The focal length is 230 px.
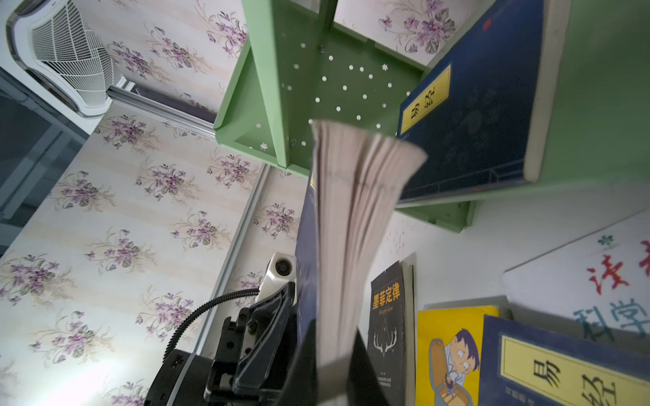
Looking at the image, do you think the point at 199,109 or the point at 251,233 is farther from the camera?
the point at 199,109

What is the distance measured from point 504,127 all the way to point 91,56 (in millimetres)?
2745

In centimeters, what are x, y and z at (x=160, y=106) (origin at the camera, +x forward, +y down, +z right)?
(78.6, -30.6, -58.4)

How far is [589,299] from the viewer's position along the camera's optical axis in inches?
6.97

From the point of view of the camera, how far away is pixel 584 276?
184 millimetres

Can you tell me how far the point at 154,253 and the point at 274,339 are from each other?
0.706m

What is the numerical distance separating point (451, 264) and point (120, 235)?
2.883 ft

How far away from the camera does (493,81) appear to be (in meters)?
0.153

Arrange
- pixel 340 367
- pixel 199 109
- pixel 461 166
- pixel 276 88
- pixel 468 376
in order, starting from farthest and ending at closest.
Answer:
pixel 199 109 > pixel 468 376 > pixel 461 166 > pixel 276 88 > pixel 340 367

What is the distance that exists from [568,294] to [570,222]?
0.203 feet

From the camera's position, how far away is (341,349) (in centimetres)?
7.3

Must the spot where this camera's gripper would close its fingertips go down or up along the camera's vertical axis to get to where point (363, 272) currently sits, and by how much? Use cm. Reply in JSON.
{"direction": "up", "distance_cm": 2.8}

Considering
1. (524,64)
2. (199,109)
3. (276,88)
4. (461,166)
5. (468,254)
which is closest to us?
(276,88)

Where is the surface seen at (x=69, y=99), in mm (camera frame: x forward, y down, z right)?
(1743, -729, -1985)

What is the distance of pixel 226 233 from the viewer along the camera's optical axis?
75.5 centimetres

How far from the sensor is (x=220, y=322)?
68.0cm

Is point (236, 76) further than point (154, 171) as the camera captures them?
No

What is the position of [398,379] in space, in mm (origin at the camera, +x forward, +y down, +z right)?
(346, 253, 105)

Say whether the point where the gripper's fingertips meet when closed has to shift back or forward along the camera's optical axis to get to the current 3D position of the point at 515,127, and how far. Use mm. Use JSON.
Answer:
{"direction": "forward", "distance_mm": 34}

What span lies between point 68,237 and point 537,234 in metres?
1.049

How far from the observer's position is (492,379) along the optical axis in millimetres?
204

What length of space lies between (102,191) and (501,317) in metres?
1.005

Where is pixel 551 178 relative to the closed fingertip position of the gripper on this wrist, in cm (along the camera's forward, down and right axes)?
(1.8, -6.1, 11.1)

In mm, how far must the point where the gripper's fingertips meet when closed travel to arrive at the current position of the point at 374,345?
426

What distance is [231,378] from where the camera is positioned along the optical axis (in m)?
0.083

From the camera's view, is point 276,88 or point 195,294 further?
point 195,294

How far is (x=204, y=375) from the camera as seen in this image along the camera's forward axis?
0.066m
